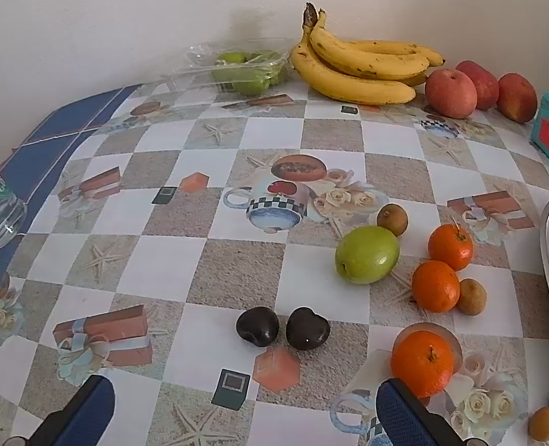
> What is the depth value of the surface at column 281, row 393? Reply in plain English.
Around 173 millimeters.
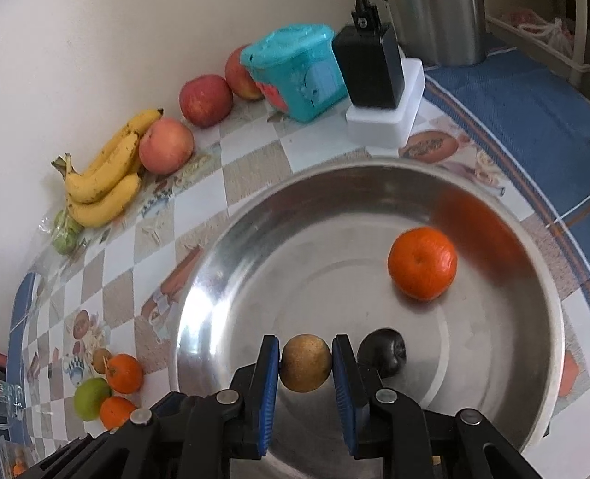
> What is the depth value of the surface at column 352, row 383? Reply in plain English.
Around 81 millimeters.
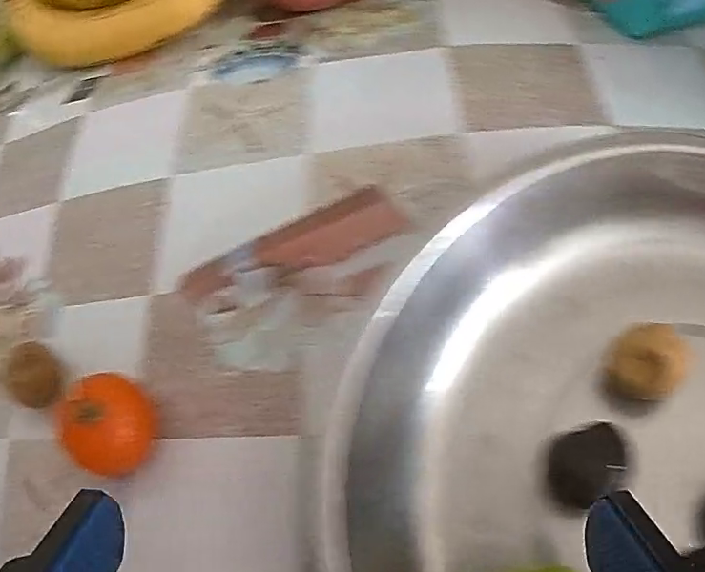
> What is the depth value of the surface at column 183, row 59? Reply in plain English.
Around 309 millimeters.
